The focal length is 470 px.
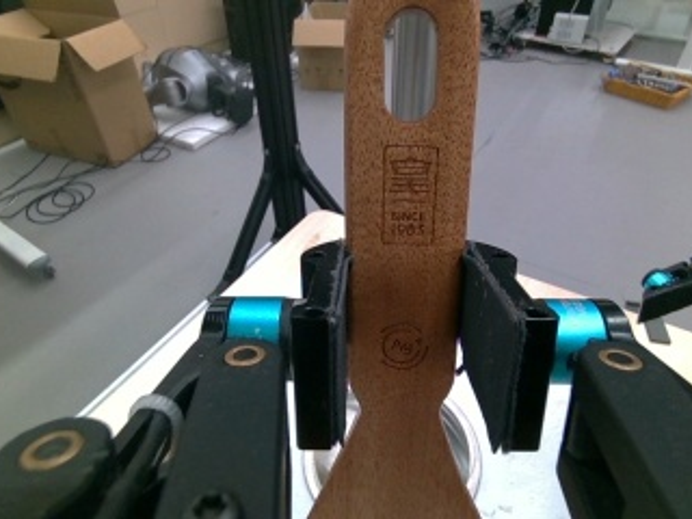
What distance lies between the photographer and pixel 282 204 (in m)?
1.443

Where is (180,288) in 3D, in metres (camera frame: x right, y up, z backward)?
(-0.507, -0.089, -1.450)

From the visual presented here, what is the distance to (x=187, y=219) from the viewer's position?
171.3 cm

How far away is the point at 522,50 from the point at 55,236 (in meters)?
2.932

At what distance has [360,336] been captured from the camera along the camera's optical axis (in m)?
0.097

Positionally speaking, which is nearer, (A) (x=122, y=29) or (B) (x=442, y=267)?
(B) (x=442, y=267)

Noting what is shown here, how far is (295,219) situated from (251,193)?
41.5 cm

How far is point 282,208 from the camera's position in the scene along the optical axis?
4.778ft

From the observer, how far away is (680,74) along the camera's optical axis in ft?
8.407

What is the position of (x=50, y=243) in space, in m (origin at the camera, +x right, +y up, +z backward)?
(-1.012, 0.056, -1.621)

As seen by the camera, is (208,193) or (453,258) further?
(208,193)

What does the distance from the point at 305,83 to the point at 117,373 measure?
6.193 ft

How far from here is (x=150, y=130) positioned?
2096 millimetres

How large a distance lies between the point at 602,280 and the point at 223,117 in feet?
5.784

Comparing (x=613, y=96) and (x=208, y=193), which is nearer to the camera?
(x=208, y=193)

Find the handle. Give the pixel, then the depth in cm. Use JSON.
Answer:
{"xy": [409, 217], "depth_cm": 9.3}

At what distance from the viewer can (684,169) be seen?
1.912 meters

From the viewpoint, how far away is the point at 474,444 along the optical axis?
395 mm
